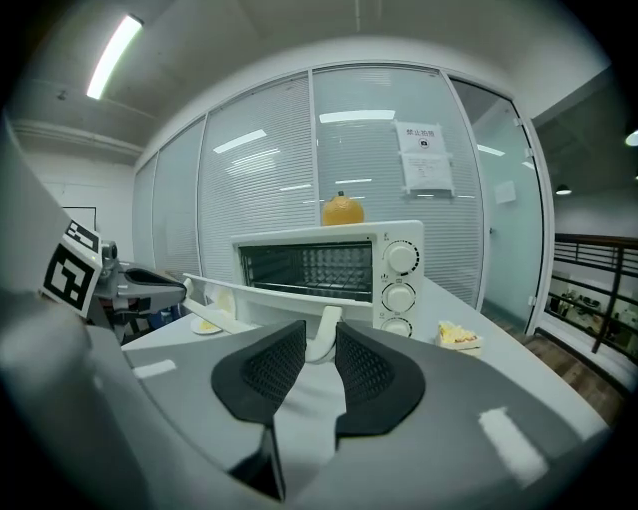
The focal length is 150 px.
Question: Distance from camera: which is greater, pixel (386, 131) or the oven?
Answer: Pixel (386, 131).

